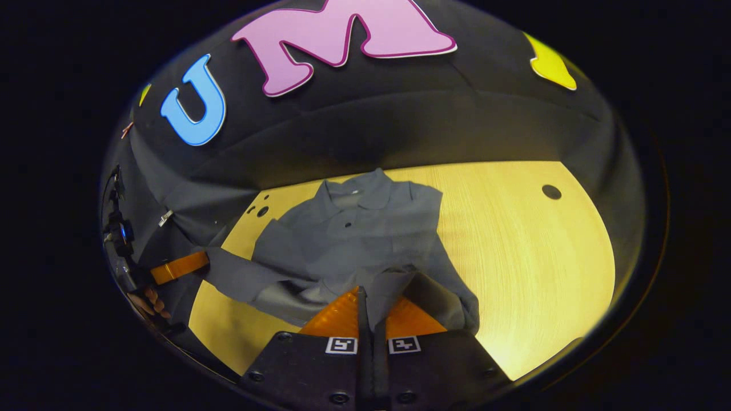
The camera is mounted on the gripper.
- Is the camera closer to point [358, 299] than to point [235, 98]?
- yep
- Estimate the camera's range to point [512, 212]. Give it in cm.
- 27 centimeters
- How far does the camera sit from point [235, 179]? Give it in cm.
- 57 centimeters
